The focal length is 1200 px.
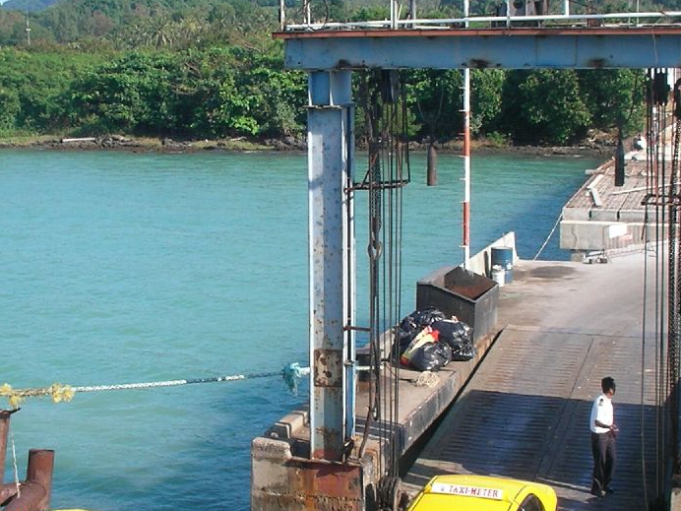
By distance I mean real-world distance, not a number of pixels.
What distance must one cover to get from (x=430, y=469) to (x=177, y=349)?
14.0 metres

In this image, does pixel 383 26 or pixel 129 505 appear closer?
pixel 383 26

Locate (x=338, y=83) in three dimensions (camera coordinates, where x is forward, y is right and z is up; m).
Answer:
(12.49, -0.03, 1.78)

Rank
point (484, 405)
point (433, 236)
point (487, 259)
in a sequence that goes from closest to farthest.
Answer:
point (484, 405)
point (487, 259)
point (433, 236)

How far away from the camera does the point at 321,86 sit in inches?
491

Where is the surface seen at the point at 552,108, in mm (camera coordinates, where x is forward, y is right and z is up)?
(70286, 12269, 8484)

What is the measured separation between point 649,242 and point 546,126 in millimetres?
39723

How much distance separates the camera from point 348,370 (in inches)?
508

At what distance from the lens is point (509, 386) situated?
1798cm

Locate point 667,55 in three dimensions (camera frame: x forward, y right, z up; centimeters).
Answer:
(1142, 306, 187)

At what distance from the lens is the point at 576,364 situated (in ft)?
63.5

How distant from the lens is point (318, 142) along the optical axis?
40.9 ft

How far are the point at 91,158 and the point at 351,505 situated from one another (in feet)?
203

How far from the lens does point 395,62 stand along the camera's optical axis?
40.2ft

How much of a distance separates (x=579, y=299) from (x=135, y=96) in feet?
192

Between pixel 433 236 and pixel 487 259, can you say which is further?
pixel 433 236

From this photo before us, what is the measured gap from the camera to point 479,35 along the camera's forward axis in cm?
1190

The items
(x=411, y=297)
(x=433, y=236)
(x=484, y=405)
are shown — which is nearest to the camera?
(x=484, y=405)

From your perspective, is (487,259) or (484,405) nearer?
(484,405)

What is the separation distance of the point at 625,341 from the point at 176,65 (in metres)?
62.7

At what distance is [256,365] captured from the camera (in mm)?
26351

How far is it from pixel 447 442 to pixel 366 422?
2.67m

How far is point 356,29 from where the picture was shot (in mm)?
12711
